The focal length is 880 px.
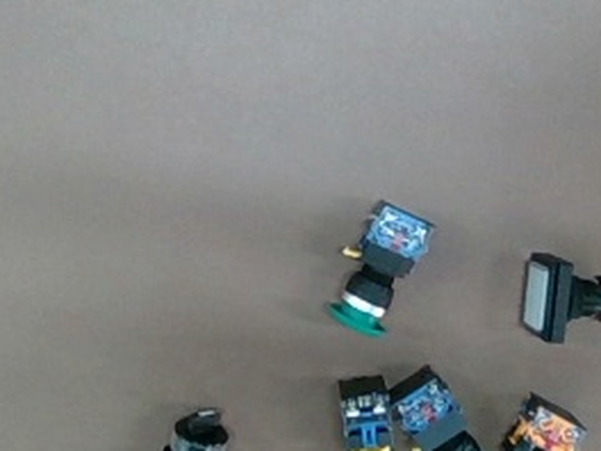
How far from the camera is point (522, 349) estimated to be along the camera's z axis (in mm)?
571

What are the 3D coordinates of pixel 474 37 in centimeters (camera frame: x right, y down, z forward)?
(10.7, -11.6, 53.4)

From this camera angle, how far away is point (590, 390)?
1.892 feet

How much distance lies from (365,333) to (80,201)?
19.2 cm

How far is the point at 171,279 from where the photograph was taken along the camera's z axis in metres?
0.558

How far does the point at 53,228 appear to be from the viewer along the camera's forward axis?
1.810 feet

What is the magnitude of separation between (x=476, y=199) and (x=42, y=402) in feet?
0.997

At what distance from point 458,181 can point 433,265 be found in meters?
0.056

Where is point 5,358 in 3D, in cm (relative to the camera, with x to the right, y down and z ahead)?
(-18.5, 8.3, 56.6)

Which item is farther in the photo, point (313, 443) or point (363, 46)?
point (313, 443)

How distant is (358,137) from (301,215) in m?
0.060

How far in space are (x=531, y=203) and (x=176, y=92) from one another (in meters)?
0.232

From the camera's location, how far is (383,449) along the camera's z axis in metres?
0.545

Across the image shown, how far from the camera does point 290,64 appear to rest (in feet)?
1.757

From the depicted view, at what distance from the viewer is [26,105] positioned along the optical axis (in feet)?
1.764

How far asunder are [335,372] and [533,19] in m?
0.255

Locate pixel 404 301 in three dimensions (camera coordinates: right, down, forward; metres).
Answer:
(0.066, 0.048, 0.564)

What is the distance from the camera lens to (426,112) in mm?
542

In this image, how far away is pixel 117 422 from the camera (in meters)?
0.575

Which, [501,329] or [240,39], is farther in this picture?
[501,329]
